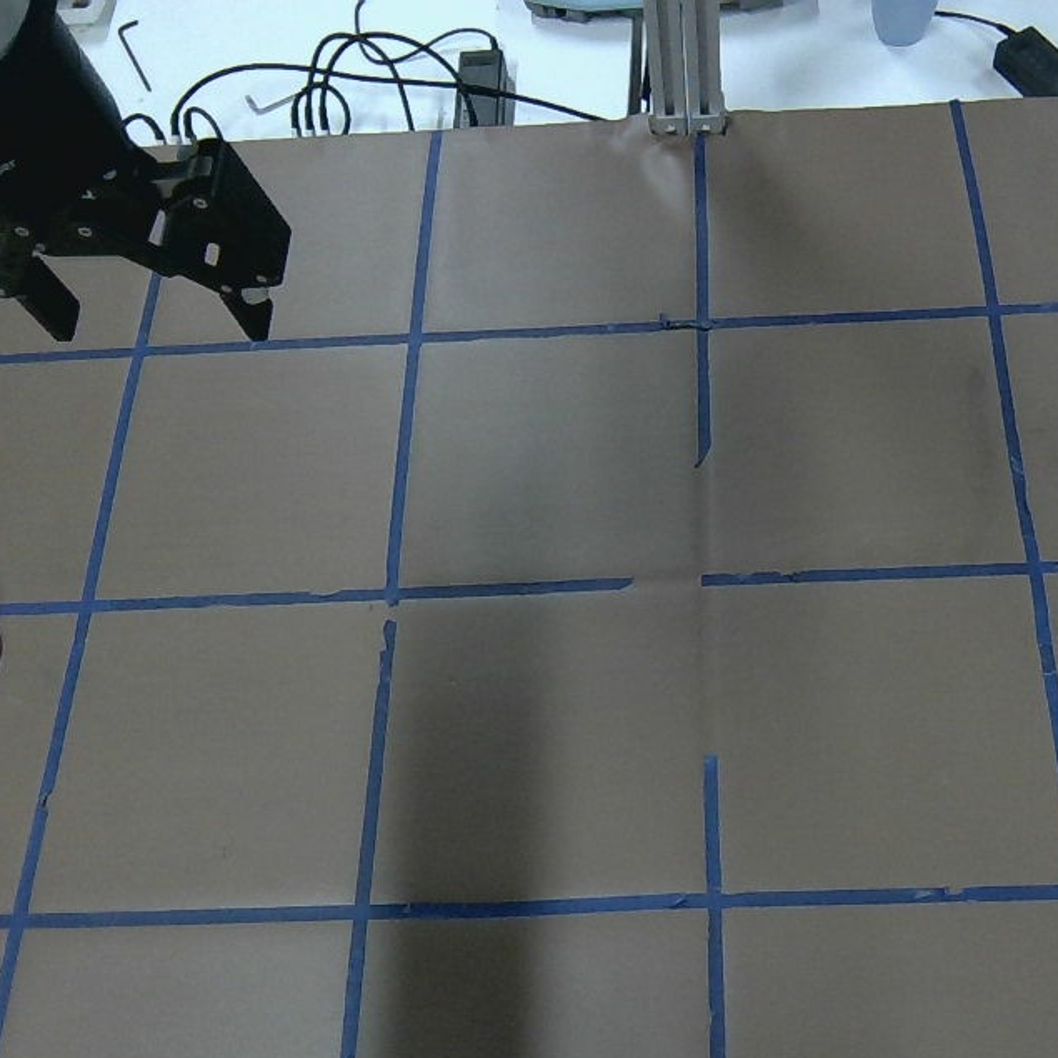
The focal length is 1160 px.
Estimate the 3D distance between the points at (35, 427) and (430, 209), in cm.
38.6
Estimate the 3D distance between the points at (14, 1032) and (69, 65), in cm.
64.7
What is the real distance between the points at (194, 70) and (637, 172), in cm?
54.8
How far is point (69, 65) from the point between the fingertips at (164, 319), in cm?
15.3
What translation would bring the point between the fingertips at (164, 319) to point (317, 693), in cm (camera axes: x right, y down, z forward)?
-3.3, 20.0, 33.0
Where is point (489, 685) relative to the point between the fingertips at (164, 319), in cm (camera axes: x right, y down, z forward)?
9.6, 19.3, 32.5
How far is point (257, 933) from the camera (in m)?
0.796
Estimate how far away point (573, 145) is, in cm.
107.9
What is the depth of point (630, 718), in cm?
84.0
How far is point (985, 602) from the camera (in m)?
0.863
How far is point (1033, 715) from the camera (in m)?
0.828
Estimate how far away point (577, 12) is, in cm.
123.0
